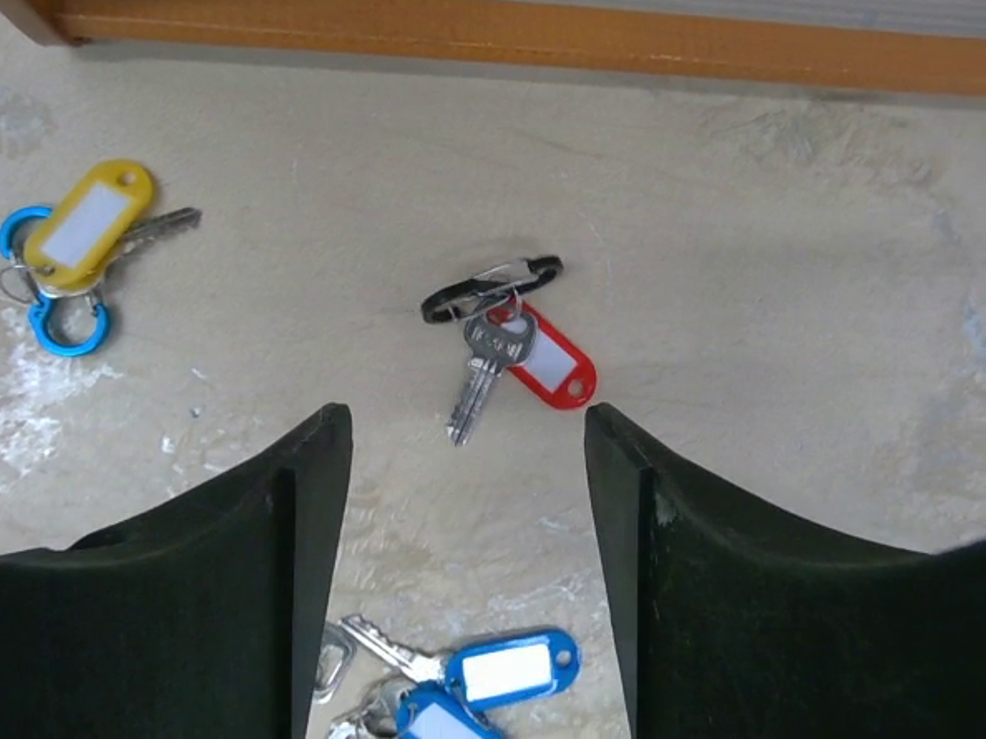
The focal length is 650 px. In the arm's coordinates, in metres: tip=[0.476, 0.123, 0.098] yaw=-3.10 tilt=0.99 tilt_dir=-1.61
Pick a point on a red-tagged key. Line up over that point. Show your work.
Red-tagged key: at (558, 372)
Where the gripper would land: (443, 416)
Error right in the picture ≈ 0.041 m
Error up in the picture ≈ 0.015 m
Picture right, in the arm's axes = (cos(yaw), sin(yaw)) = (cos(-3.10), sin(-3.10)) = (-0.999, -0.042)
Picture up, in the arm's axes = (-sin(yaw), cos(yaw)) = (0.042, -0.999)
Move = error right * picture right + error up * picture up = 0.041 * (-0.999, -0.042) + 0.015 * (0.042, -0.999) = (-0.040, -0.017) m
Target = tip + move = (0.476, 0.123) + (-0.040, -0.017) = (0.436, 0.106) m
Length of the move = sqrt((-0.040)^2 + (-0.017)^2) = 0.043 m
Lined up before the move (within 0.02 m)? 0.043 >= 0.02, so no
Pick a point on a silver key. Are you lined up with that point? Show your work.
Silver key: at (422, 668)
Where the gripper would land: (443, 416)
Error right in the picture ≈ -0.008 m
Error up in the picture ≈ -0.086 m
Picture right, in the arm's axes = (cos(yaw), sin(yaw)) = (cos(-3.10), sin(-3.10)) = (-0.999, -0.042)
Picture up, in the arm's axes = (-sin(yaw), cos(yaw)) = (0.042, -0.999)
Move = error right * picture right + error up * picture up = -0.008 * (-0.999, -0.042) + (-0.086) * (0.042, -0.999) = (0.004, 0.086) m
Target = tip + move = (0.476, 0.123) + (0.004, 0.086) = (0.480, 0.209) m
Length of the move = sqrt(0.004^2 + 0.086^2) = 0.086 m
Lined up (within 0.02 m)? 0.086 >= 0.02, so no
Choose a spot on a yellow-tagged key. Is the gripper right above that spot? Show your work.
Yellow-tagged key: at (68, 249)
Where the gripper would land: (443, 416)
Error right in the picture ≈ -0.121 m
Error up in the picture ≈ 0.053 m
Picture right, in the arm's axes = (cos(yaw), sin(yaw)) = (cos(-3.10), sin(-3.10)) = (-0.999, -0.042)
Picture up, in the arm's axes = (-sin(yaw), cos(yaw)) = (0.042, -0.999)
Move = error right * picture right + error up * picture up = -0.121 * (-0.999, -0.042) + 0.053 * (0.042, -0.999) = (0.123, -0.048) m
Target = tip + move = (0.476, 0.123) + (0.123, -0.048) = (0.599, 0.075) m
Length of the move = sqrt(0.123^2 + (-0.048)^2) = 0.132 m
Lined up (within 0.02 m)? 0.132 >= 0.02, so no
